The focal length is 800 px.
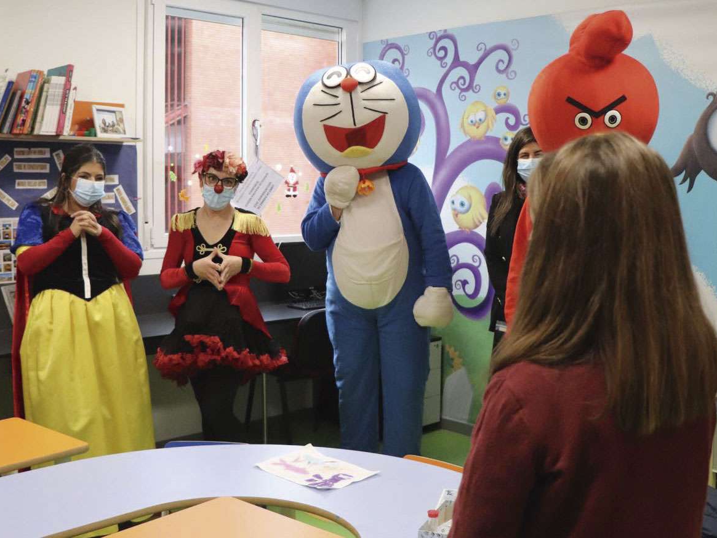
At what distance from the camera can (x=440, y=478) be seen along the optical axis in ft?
6.04

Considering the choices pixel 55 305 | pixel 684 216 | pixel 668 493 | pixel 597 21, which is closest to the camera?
pixel 668 493

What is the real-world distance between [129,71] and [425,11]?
171cm

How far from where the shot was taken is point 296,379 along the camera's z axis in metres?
4.21

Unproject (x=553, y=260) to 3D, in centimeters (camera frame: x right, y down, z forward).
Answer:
(22, -1, 91)

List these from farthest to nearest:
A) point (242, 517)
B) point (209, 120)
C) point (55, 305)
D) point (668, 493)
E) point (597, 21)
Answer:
point (209, 120), point (55, 305), point (597, 21), point (242, 517), point (668, 493)

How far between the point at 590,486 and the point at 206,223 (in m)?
2.55

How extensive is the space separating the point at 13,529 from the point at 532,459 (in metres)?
1.15

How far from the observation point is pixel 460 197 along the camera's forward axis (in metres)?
4.39

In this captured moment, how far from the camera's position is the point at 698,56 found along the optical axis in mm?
3405

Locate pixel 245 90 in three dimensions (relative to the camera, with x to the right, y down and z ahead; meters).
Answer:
(-0.62, -0.98, 4.39)

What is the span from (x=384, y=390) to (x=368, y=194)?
800mm

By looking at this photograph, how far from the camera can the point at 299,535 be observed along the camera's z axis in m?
1.57

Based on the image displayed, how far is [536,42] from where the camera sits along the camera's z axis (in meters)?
3.99

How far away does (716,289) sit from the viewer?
3.42 meters

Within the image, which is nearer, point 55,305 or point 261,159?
point 55,305

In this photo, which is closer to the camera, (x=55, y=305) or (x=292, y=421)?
(x=55, y=305)

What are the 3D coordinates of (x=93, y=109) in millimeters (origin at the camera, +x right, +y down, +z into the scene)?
(-1188, -717, 3589)

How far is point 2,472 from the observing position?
1.96 m

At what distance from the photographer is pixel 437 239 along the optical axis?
10.3ft

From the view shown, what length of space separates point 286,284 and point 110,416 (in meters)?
1.62

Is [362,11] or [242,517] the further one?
[362,11]

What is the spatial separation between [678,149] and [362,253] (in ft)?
4.85
